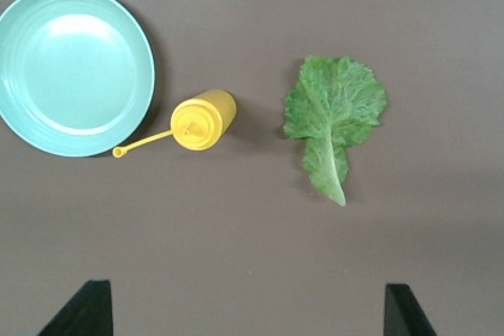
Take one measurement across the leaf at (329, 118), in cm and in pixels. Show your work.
Real span: about 14.0 cm
Edges: (307, 170), (354, 61)
Span in the image = sqrt((354 - 307)^2 + (170 - 61)^2) = 119 px
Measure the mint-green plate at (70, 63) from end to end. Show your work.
Real span: about 19.7 cm
Edges: (8, 8), (131, 132)
Span in the image = sqrt((131 - 8)^2 + (132 - 8)^2) = 175 px
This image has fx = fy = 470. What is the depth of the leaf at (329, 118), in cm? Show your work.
Depth = focal length * real span / span in the image = 470 * 14.0 / 119 = 55.3 cm
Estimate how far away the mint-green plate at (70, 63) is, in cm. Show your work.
Depth = focal length * real span / span in the image = 470 * 19.7 / 175 = 52.9 cm
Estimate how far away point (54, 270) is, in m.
0.600
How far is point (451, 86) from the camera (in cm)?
55.3
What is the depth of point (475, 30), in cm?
54.2
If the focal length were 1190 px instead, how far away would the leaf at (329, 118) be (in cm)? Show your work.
Depth = focal length * real span / span in the image = 1190 * 14.0 / 119 = 140.0 cm
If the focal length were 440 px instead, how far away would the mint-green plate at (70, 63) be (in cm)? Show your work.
Depth = focal length * real span / span in the image = 440 * 19.7 / 175 = 49.5 cm
